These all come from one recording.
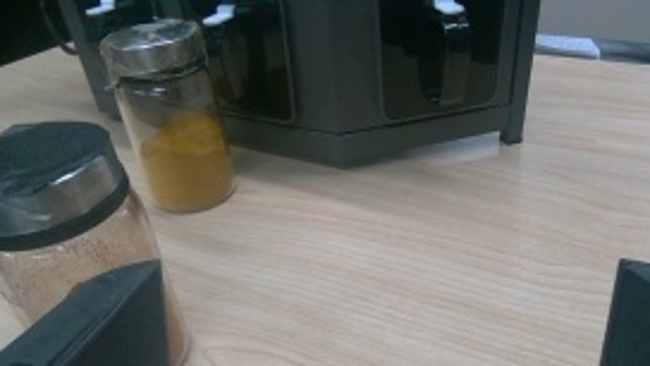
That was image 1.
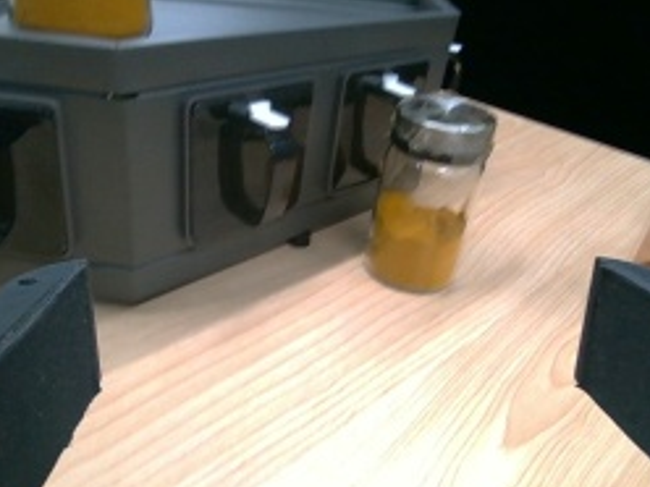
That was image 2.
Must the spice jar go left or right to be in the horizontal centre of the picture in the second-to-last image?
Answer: Right.
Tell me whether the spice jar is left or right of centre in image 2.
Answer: Right.
